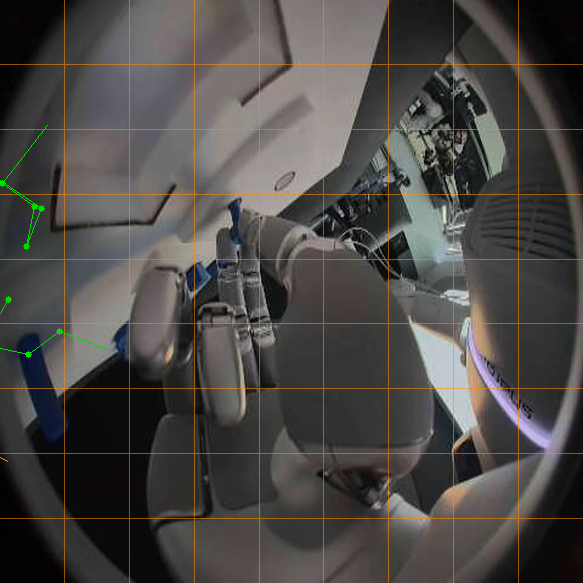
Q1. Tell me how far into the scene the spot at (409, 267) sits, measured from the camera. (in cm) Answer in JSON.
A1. {"estimate_cm": 239.2}

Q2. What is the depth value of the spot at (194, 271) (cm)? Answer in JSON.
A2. {"estimate_cm": 15.3}

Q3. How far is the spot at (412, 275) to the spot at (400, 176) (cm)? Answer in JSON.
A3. {"estimate_cm": 193.6}

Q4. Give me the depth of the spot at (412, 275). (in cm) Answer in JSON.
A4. {"estimate_cm": 240.2}

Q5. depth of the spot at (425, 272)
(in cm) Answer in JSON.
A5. {"estimate_cm": 234.2}

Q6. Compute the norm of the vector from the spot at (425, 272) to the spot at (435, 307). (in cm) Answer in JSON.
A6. {"estimate_cm": 290.7}

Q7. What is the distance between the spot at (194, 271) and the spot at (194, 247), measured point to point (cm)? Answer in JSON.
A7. {"estimate_cm": 2.9}

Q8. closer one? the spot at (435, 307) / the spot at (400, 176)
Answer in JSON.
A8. {"estimate": "spot at (435, 307)"}

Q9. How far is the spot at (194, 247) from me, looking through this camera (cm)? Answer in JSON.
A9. {"estimate_cm": 13.1}

